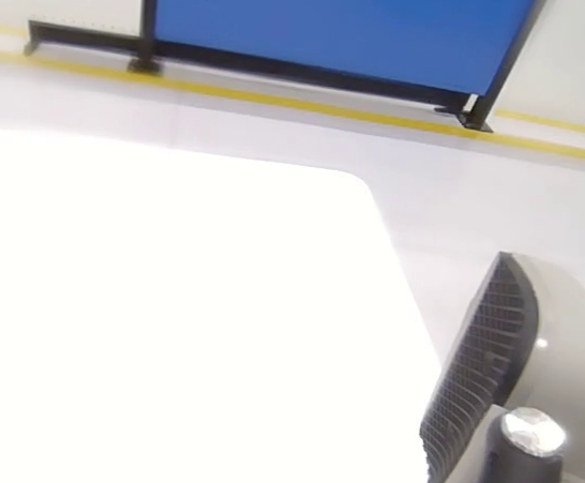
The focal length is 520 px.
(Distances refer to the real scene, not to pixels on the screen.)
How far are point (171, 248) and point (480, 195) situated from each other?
5.991 ft

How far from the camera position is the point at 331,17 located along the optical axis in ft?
6.881

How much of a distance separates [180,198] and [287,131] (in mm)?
1635

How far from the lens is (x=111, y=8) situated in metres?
1.968

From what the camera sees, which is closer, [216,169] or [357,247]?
[357,247]

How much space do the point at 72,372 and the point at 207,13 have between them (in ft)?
6.506

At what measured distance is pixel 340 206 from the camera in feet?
1.706

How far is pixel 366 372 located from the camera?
14.34 inches

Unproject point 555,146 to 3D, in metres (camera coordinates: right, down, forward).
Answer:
(1.200, -0.435, 2.520)

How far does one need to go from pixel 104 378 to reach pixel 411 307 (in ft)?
0.814

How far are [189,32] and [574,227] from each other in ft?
5.436

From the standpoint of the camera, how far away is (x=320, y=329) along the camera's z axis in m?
0.386

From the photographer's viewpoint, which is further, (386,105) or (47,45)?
(386,105)

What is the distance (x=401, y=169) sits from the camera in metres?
2.046

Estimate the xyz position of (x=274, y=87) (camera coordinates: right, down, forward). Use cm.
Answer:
(-8.3, -66.8, 228.2)

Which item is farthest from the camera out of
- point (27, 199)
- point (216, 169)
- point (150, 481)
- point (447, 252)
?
point (447, 252)

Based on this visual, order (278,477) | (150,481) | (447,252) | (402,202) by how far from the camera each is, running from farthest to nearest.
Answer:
(402,202) > (447,252) > (278,477) > (150,481)

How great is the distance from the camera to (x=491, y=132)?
2483 mm

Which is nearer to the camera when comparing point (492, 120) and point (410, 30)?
point (410, 30)

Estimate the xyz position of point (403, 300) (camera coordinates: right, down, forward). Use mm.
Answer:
(89, 49, 433)

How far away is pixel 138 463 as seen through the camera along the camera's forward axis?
0.898ft

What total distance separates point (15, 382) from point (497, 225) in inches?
73.14

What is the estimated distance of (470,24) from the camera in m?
2.179
